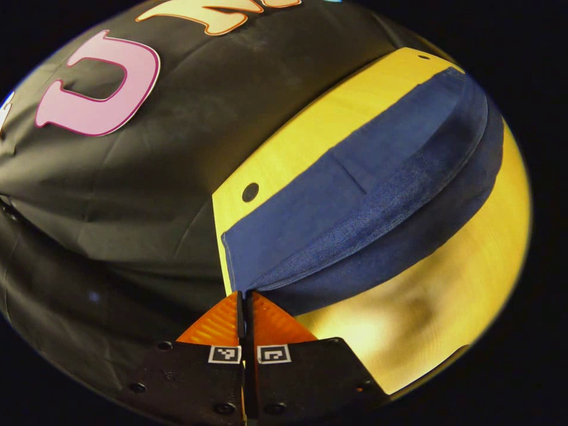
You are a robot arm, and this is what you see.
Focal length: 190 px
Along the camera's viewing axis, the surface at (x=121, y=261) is 43.6 cm out.
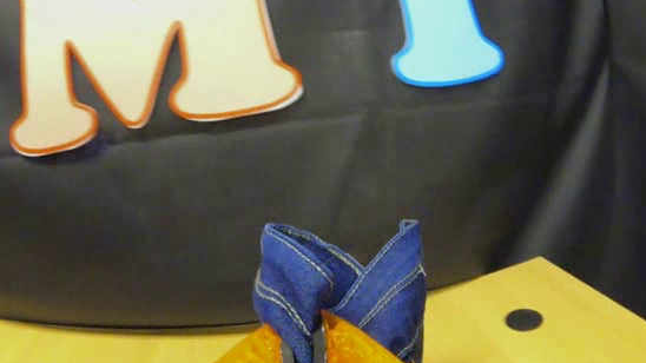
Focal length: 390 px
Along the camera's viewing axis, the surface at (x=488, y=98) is 51.5 cm out.
